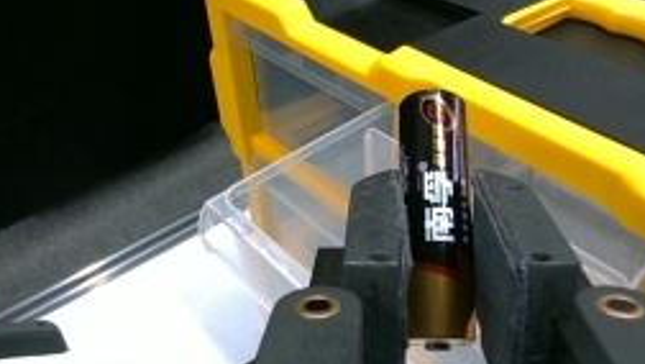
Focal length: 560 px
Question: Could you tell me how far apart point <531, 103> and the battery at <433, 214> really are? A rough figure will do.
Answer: about 10 cm

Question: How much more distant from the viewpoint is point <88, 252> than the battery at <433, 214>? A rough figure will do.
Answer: about 143 cm

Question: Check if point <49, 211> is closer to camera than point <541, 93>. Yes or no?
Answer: no

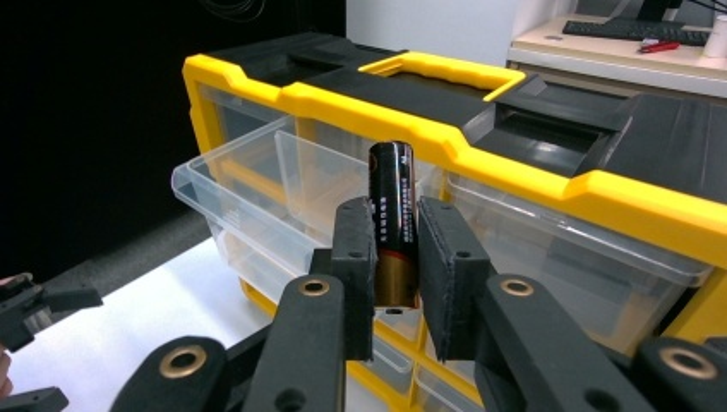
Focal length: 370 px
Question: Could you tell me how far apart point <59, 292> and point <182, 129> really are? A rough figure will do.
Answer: about 127 cm

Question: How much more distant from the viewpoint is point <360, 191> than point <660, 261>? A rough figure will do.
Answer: about 8 cm

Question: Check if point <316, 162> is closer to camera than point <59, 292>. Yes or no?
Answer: yes

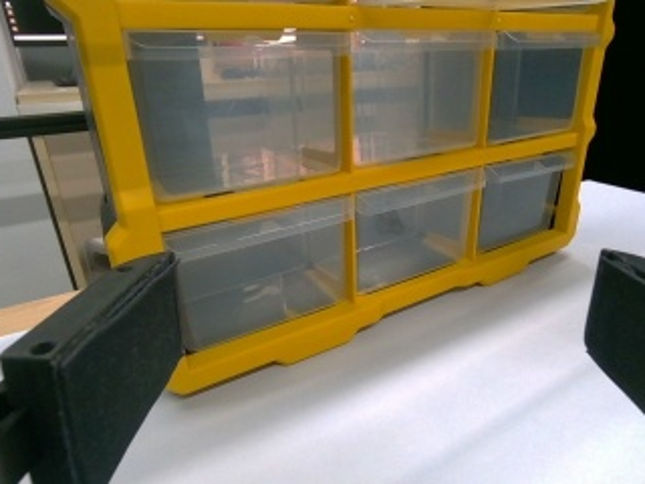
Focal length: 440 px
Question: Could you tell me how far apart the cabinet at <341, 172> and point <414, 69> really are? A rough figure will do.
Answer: about 8 cm

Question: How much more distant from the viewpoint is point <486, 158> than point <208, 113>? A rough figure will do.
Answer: about 11 cm

